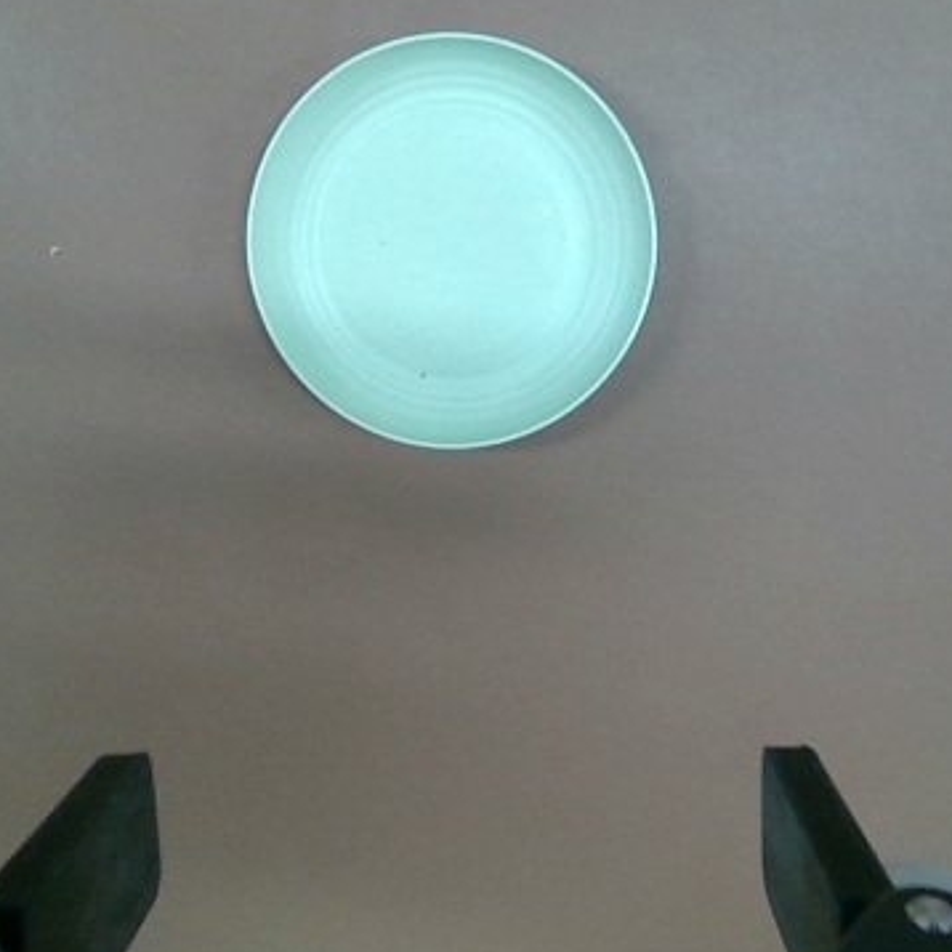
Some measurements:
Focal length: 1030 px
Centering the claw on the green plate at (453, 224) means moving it 27mm left and 106mm up.
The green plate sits 580mm from the camera.
